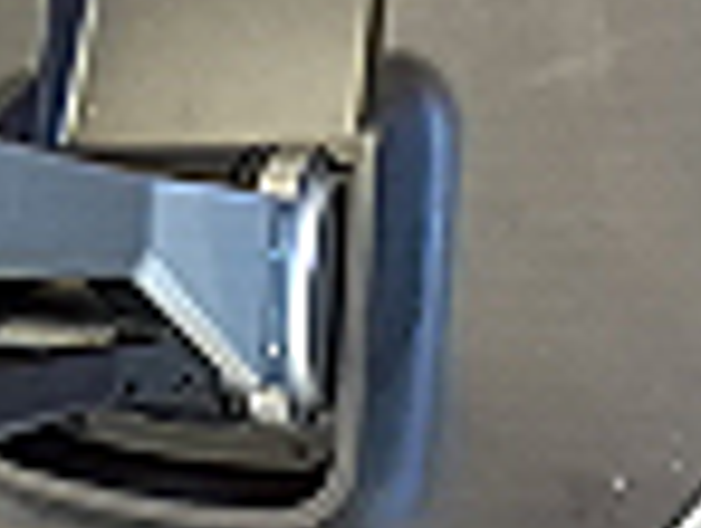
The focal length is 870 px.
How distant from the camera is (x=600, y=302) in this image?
0.383 m

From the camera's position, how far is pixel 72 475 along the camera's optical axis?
0.412m

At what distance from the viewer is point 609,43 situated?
15.72 inches

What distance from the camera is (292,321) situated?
0.334 meters

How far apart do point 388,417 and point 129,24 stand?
28.0 centimetres

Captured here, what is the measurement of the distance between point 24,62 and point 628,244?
0.324 metres

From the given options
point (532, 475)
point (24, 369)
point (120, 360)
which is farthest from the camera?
point (532, 475)

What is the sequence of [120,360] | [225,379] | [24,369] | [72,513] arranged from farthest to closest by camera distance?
[72,513] → [225,379] → [120,360] → [24,369]

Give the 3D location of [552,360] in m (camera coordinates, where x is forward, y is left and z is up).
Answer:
(0.382, -0.080, -0.040)

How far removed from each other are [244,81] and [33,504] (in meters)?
0.256

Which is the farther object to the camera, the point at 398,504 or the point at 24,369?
the point at 398,504

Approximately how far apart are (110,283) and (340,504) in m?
0.146

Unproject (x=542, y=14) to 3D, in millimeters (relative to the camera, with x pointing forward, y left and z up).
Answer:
(406, -81, 109)

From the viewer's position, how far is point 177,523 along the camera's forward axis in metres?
0.384

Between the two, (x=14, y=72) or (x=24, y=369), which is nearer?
(x=24, y=369)

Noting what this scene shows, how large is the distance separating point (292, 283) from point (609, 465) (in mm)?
149

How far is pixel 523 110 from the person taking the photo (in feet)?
1.310

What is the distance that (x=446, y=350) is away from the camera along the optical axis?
38.8 centimetres

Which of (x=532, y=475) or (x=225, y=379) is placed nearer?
(x=225, y=379)

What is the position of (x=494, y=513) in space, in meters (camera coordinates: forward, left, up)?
(0.377, -0.058, -0.104)

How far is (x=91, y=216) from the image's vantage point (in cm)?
24.3

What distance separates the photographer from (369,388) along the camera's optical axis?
37.4cm

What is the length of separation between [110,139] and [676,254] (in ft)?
0.958
